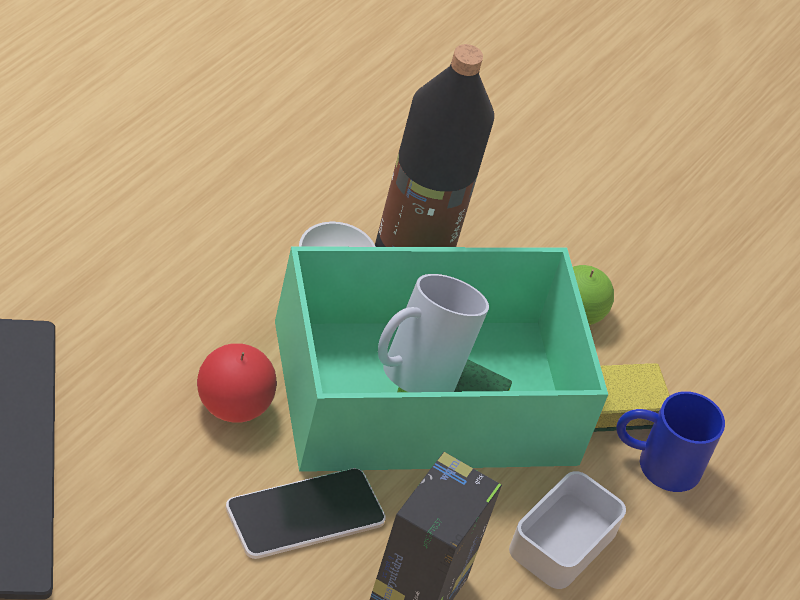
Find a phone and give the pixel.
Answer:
(304, 513)

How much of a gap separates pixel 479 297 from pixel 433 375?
3.75 inches

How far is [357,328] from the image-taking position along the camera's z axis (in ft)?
7.785

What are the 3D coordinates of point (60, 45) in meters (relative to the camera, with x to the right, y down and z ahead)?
(-0.399, -0.299, 2.583)

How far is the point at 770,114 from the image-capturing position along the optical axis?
8.978 ft

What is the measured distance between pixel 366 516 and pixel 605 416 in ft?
0.963

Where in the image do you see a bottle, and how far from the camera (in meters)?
(439, 157), 2.281 meters

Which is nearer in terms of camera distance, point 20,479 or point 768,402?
point 20,479

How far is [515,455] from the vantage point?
7.464 feet

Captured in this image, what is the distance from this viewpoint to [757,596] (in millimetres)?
2238

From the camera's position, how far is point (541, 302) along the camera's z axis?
2.401 metres

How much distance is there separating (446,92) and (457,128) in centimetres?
3.9

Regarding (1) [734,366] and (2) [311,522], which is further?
(1) [734,366]

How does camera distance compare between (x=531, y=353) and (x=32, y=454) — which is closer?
(x=32, y=454)

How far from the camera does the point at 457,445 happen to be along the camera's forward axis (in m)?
2.245

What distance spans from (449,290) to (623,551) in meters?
0.321

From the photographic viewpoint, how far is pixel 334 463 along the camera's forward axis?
2234 millimetres

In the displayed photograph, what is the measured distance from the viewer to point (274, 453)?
2.244 m

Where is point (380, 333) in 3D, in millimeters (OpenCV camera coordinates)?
(-21, 36, 2374)
